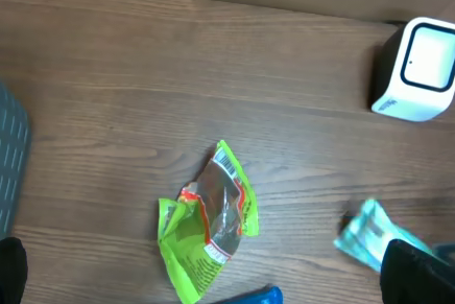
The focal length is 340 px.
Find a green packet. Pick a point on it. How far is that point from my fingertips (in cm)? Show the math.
Where the fingertips would meet: at (196, 258), depth ≈ 9.5 cm
Green packet: at (206, 219), depth ≈ 40.7 cm
Forward = object depth - fingertip depth = 40.7 - 9.5 = 31.2 cm
Right of the fingertips ≈ 0.8 cm
Down from the fingertips ≈ 6.4 cm
Distance = √(forward² + right² + down²) = √(31.2² + 0.8² + 6.4²) = 31.9 cm
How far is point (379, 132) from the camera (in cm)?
50.8
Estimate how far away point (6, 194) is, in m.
0.411
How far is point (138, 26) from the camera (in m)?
0.531
